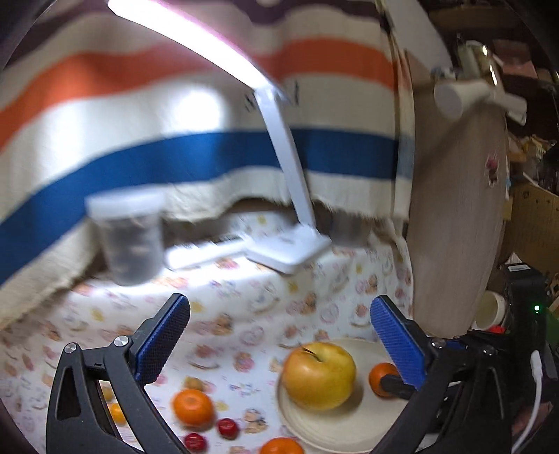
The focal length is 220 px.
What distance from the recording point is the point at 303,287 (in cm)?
29.7

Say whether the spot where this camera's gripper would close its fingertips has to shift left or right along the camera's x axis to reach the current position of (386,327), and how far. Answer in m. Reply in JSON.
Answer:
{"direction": "right", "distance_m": 0.052}

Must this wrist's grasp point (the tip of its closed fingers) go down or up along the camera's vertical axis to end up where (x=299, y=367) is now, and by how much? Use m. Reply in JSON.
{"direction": "down", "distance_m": 0.107}

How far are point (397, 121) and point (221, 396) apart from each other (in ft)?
1.459

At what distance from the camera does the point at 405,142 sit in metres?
0.239

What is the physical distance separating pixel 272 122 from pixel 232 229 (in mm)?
189

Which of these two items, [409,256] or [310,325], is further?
[409,256]

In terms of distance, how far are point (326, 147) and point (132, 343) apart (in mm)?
276

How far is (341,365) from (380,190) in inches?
9.01

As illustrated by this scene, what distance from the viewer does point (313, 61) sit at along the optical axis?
0.215 meters

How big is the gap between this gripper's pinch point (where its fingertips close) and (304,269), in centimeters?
16.9

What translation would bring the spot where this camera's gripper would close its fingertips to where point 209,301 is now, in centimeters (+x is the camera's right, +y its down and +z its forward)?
(-8.2, 4.6, 10.8)

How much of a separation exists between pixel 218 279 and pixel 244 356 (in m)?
0.125

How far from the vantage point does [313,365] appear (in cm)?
19.5

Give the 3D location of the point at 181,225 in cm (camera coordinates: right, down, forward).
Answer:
(-15.5, -1.2, 31.9)

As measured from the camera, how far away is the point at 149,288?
0.691ft

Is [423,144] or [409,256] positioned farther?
[409,256]

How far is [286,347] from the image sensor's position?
0.296 m

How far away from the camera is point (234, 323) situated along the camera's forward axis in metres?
0.259

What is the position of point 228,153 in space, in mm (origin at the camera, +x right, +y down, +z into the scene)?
(-67, -107, 271)

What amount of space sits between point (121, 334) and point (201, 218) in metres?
0.187

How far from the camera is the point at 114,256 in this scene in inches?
7.59

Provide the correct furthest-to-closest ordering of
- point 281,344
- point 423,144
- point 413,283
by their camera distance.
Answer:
point 413,283 → point 423,144 → point 281,344

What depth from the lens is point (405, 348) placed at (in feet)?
0.216

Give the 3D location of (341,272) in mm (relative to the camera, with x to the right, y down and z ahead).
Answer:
(101, 63, 328)

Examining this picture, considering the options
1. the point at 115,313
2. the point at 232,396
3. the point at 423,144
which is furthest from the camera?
the point at 423,144

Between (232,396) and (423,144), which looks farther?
(423,144)
